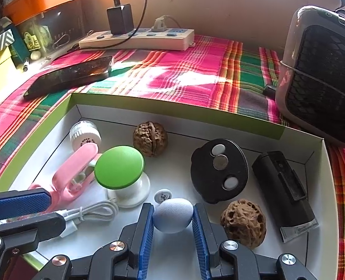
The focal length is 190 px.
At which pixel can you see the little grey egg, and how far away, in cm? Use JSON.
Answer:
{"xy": [173, 215], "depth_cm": 10.3}

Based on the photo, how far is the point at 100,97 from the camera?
0.17 meters

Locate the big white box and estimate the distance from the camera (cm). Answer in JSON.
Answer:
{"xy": [326, 175], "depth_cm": 10.4}

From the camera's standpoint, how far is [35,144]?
14.3 cm

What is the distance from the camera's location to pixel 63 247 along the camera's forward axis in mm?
106

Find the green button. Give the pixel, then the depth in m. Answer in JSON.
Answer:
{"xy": [119, 166], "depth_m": 0.117}

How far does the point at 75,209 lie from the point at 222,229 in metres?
0.10

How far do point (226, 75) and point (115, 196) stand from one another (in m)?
0.22

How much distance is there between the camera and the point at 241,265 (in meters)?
0.06

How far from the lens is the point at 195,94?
22.1 centimetres

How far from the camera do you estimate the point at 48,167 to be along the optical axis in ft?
0.51

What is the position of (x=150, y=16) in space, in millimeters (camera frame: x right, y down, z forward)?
(-57, -334, 437)

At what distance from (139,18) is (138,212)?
0.50 m

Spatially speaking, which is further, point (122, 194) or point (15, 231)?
point (122, 194)

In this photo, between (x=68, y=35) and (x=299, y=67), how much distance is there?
59.0 cm

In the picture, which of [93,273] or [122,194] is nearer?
[93,273]

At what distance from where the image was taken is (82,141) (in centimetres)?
14.9

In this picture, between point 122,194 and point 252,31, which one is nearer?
point 122,194

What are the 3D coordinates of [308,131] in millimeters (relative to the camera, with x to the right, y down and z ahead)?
(146, -13, 170)

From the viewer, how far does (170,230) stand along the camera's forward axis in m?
0.11
